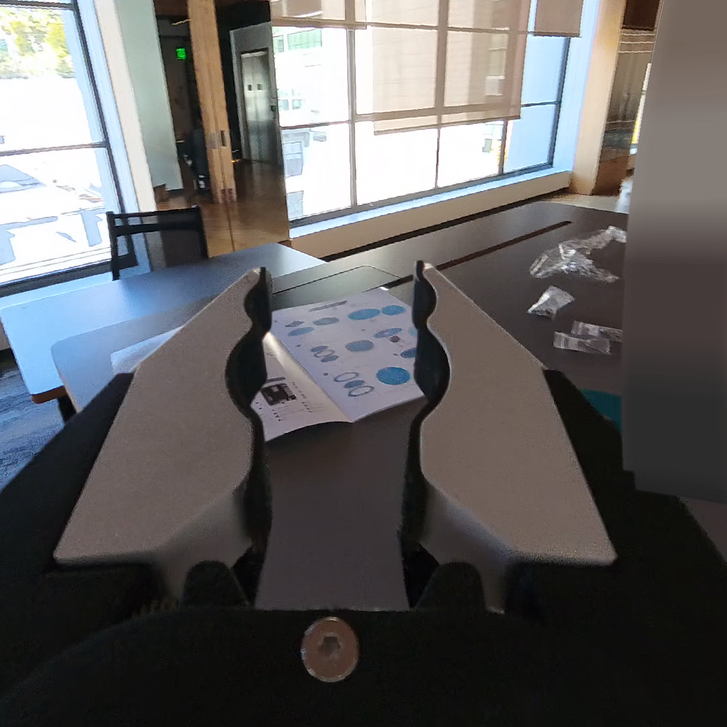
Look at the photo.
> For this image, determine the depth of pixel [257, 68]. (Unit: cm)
~292 cm
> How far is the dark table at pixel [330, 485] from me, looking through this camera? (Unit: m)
~0.42 m
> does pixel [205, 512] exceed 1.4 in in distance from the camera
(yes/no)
yes
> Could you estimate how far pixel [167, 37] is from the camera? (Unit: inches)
~99 in
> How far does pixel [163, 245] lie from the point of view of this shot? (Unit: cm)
~232 cm
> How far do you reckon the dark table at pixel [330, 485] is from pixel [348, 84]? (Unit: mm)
~4470 mm
